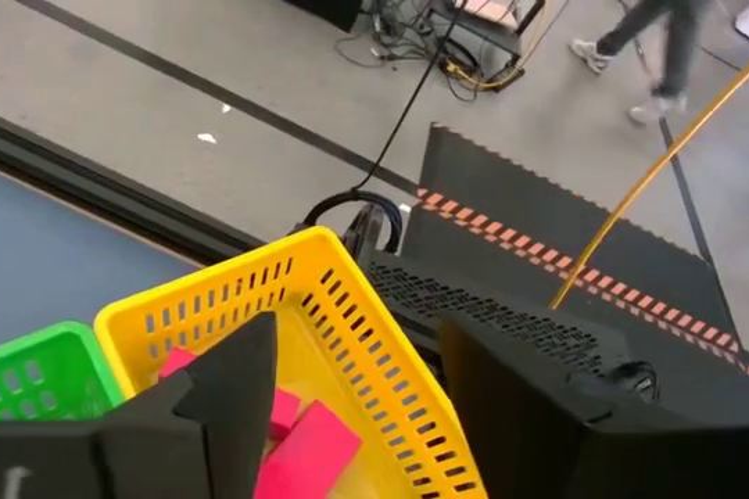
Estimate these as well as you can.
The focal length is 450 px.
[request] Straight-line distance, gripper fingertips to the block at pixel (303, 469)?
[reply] ~111 mm.
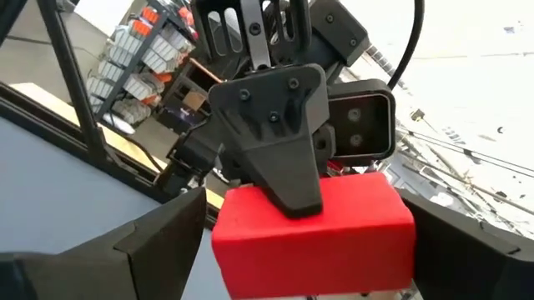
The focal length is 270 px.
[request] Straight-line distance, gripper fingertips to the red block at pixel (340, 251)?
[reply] ~33 mm.
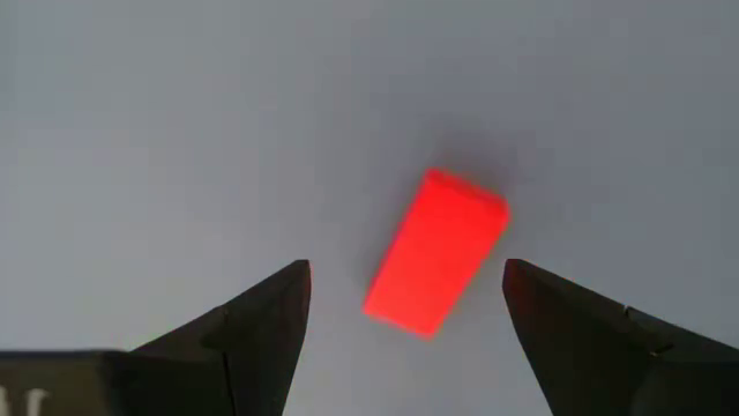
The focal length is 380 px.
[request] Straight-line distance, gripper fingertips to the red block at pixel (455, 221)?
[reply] ~29 mm.
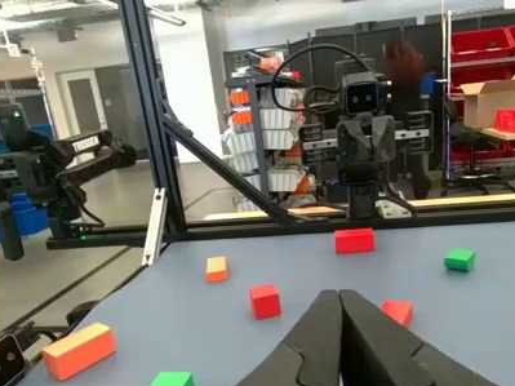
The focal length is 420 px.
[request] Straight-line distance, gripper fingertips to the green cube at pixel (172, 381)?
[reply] ~276 mm.
